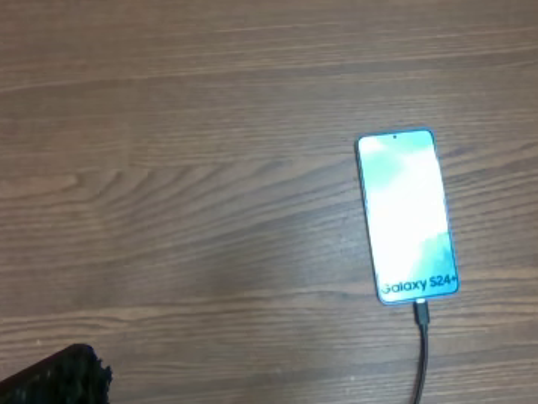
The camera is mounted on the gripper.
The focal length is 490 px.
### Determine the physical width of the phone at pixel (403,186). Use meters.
Roughly 0.074 meters.

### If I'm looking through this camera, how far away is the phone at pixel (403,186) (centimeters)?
It's 46.1 centimeters away.

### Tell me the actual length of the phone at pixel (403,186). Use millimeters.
I'd say 156 millimeters.

